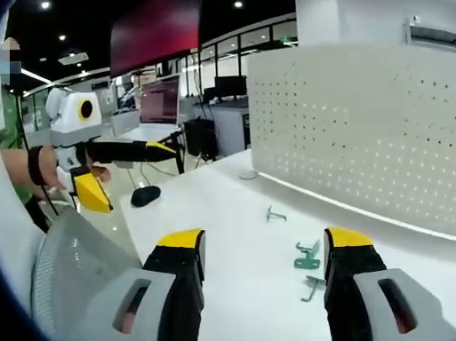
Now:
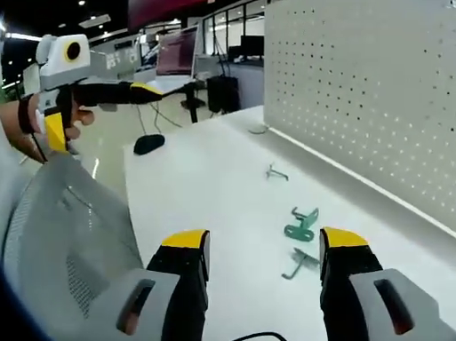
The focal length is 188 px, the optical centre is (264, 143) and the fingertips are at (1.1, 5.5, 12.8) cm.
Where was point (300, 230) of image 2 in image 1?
[308, 260]
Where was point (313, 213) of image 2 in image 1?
[316, 245]
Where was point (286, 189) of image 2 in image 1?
[286, 228]
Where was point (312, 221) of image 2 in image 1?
[316, 251]
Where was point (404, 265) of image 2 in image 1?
[405, 269]
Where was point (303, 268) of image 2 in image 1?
[317, 291]
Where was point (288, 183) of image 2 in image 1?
[287, 222]
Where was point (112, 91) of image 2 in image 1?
[126, 150]
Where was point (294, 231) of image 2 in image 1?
[303, 262]
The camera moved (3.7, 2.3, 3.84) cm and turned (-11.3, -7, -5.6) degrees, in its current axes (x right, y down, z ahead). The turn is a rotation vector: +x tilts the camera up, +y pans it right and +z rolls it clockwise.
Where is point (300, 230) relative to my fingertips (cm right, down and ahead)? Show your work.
Match in image 1: (308, 260)
Lens distortion: too large to triangulate
Depth ≈ 24.5 cm
Right of the camera ≈ 5.2 cm
Down from the camera ≈ 12.4 cm
Offset = (right, down, depth) − fingertips = (5.2, 12.4, 24.5) − (1.1, 5.5, 12.8) = (4.1, 6.9, 11.7) cm
Between the fingers? no
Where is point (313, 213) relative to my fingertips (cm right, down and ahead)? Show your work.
Match in image 1: (316, 245)
Lens distortion: too large to triangulate
Depth ≈ 26.9 cm
Right of the camera ≈ 7.5 cm
Down from the camera ≈ 10.8 cm
Offset = (right, down, depth) − fingertips = (7.5, 10.8, 26.9) − (1.1, 5.5, 12.8) = (6.4, 5.3, 14.1) cm
Between the fingers? no
